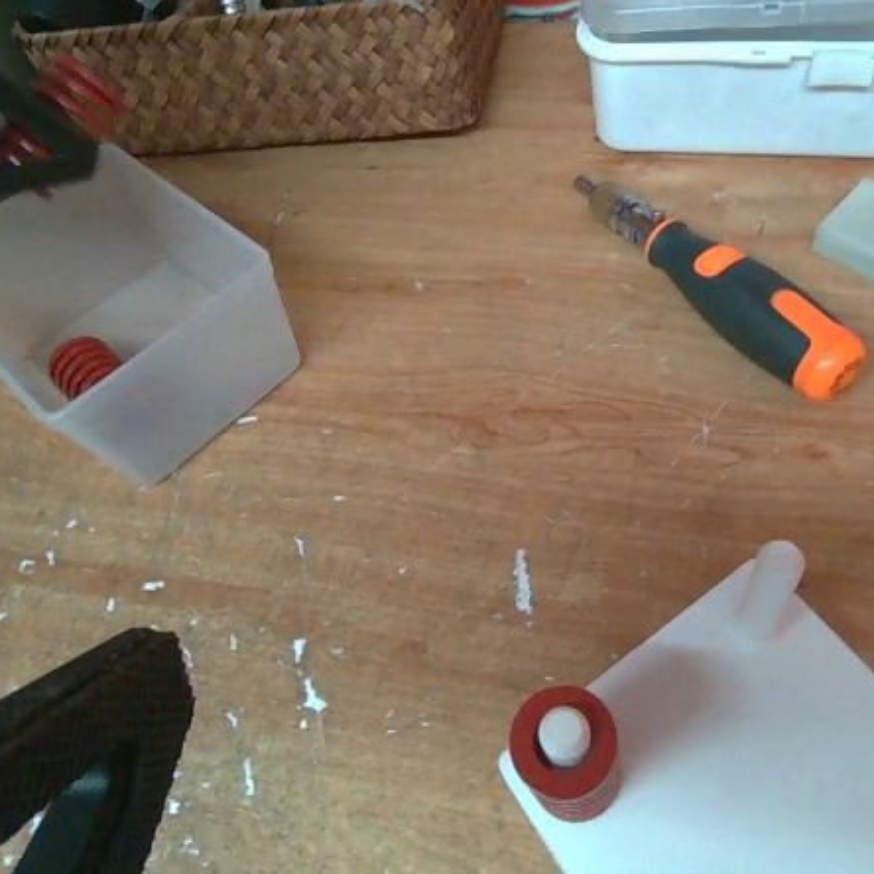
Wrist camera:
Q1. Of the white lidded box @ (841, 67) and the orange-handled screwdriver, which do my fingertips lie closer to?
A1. The orange-handled screwdriver

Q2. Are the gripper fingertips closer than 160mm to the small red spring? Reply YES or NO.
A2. NO

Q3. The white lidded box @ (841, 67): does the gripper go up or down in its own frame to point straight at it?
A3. Up

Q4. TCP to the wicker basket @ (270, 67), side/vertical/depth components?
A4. 160mm left, 45mm up, 395mm forward

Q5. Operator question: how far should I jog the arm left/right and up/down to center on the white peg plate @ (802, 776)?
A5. 81mm right, 144mm down

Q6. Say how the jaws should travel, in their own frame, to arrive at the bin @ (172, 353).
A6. 152mm left, 49mm down, 208mm forward

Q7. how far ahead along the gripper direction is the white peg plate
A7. About 92mm

